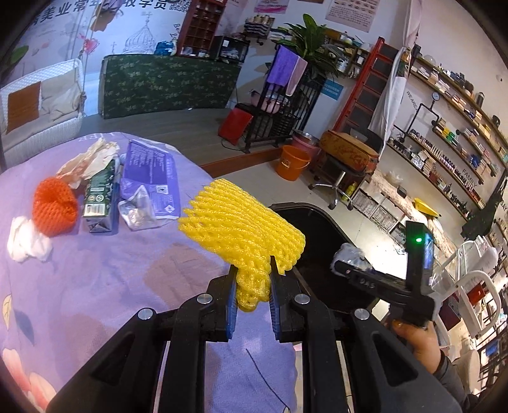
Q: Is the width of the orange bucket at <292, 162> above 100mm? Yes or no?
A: Yes
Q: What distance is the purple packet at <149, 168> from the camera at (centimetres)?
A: 28.9cm or so.
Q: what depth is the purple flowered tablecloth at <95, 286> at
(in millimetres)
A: Approximately 151mm.
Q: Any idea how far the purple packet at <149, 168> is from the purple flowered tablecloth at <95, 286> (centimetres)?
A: Roughly 21.0cm.
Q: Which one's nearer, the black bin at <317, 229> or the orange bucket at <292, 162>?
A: The black bin is closer.
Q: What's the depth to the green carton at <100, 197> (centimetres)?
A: I'd say 20.8cm.
